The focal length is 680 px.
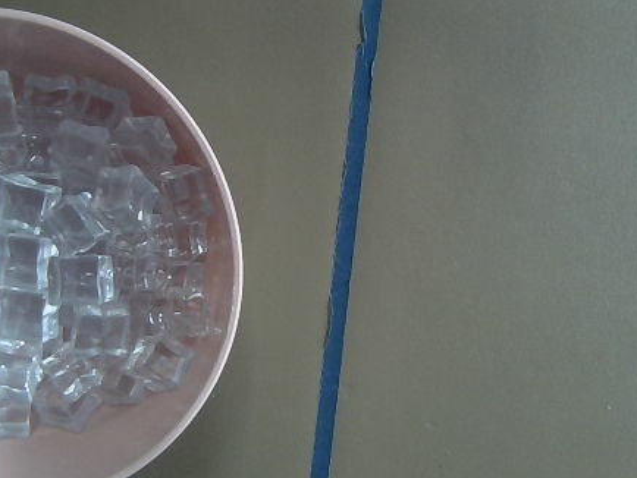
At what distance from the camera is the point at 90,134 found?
0.312 meters

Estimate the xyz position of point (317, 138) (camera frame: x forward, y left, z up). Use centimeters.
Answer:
(36.0, 0.0, 5.3)

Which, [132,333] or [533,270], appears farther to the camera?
[533,270]

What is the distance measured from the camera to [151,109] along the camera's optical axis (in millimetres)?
304

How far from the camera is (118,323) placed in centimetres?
31.9

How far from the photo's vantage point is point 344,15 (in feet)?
1.162

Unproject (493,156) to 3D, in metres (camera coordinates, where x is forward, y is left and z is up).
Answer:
(0.360, -0.093, 0.044)

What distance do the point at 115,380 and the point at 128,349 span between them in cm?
1.7

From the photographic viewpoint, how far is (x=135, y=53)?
14.07 inches

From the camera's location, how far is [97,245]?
12.39 inches

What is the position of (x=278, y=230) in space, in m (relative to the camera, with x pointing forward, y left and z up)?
(0.365, 0.022, 0.004)

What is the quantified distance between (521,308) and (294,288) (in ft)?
0.406

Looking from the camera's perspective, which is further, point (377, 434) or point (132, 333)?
point (377, 434)

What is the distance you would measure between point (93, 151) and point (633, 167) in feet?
0.902

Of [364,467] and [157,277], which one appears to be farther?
[364,467]

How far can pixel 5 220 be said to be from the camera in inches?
12.29

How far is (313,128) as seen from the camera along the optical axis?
0.360 meters

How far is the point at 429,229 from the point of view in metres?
0.364

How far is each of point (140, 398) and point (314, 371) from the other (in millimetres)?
98

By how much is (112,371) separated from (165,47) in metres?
0.168

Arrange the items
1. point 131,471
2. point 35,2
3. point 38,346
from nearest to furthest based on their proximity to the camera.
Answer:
point 131,471
point 38,346
point 35,2

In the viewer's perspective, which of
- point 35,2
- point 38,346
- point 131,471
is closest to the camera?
point 131,471

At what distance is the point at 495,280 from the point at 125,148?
0.202m
